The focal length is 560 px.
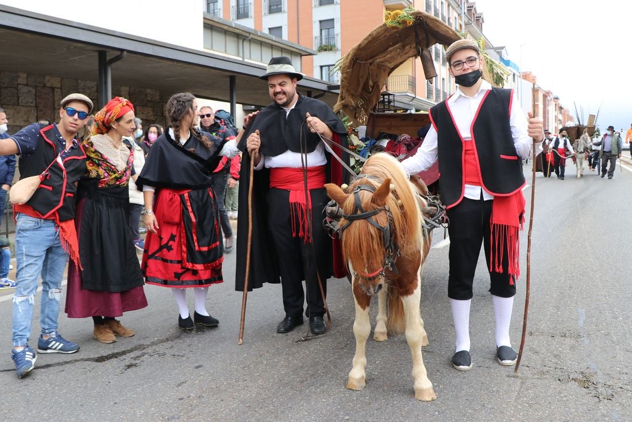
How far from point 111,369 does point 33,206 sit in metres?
1.24

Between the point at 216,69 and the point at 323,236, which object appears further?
the point at 216,69

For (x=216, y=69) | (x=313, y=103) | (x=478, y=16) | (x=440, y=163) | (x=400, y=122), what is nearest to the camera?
(x=440, y=163)

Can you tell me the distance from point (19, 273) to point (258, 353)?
5.79 ft

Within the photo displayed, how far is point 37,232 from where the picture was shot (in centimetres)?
387

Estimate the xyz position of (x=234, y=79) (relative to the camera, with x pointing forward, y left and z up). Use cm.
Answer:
(1259, 185, 298)

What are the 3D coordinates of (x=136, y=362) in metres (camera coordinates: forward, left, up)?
(3.97, 1.27, -1.07)

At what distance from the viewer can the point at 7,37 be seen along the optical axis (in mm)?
8562

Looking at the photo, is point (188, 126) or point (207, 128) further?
point (207, 128)

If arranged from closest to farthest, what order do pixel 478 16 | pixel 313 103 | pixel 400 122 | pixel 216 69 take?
1. pixel 313 103
2. pixel 400 122
3. pixel 216 69
4. pixel 478 16

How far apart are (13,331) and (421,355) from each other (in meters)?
2.72

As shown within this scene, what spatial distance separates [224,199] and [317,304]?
539 centimetres

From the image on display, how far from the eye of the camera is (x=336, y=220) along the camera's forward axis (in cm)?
319

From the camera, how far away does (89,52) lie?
980 cm

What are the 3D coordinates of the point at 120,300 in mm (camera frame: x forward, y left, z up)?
(4348, 1523, -696)

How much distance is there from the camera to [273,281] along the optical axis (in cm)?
480

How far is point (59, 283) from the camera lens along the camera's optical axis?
4.18m

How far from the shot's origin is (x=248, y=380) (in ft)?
11.7

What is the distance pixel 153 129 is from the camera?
9832mm

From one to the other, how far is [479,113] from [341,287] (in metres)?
2.81

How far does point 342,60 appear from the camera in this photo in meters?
5.92

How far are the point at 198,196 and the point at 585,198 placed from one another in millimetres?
12206
